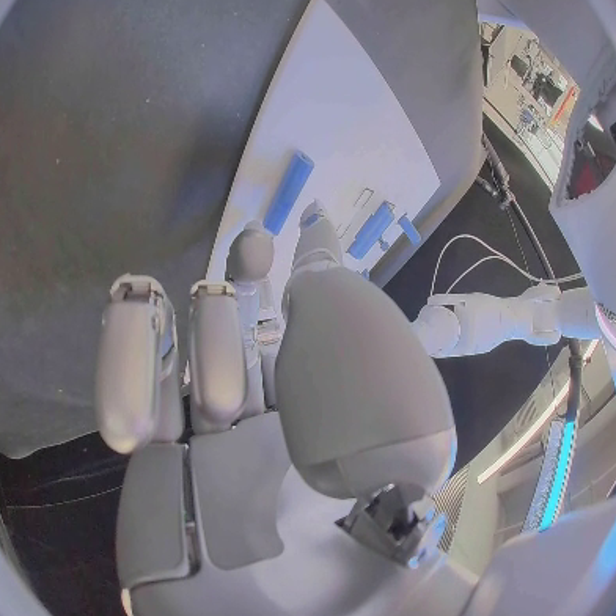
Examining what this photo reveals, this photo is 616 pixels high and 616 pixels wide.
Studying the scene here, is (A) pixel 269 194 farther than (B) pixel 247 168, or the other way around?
(A) pixel 269 194

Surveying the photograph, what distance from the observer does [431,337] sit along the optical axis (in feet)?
1.308

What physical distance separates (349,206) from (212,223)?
12.8cm

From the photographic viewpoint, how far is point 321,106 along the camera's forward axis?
0.331ft

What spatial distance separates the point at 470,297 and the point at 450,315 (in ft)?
0.220

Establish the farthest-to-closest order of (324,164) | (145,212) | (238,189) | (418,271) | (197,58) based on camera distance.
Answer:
(418,271) > (324,164) > (238,189) > (145,212) > (197,58)

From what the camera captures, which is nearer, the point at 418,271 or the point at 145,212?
the point at 145,212

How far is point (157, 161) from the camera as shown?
7.4cm

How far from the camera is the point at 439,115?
6.65 inches

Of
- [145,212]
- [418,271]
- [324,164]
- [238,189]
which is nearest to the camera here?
[145,212]

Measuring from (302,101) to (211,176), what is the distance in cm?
6.1

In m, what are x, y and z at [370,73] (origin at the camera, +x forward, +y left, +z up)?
(0.097, -0.041, 0.118)

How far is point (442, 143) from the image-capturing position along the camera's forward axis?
0.718ft

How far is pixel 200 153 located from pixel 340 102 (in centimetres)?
8.7

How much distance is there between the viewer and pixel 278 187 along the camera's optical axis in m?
0.132

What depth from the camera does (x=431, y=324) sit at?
1.308 feet

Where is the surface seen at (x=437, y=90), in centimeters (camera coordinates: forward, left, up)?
(13.8, -13.0, 16.5)

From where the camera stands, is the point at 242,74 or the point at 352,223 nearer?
the point at 242,74

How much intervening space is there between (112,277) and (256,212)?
0.104 m

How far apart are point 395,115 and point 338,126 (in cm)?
6.3

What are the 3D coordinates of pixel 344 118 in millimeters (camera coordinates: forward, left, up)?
(117, -26, 100)

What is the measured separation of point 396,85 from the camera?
0.115 meters

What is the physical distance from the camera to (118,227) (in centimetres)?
8.1
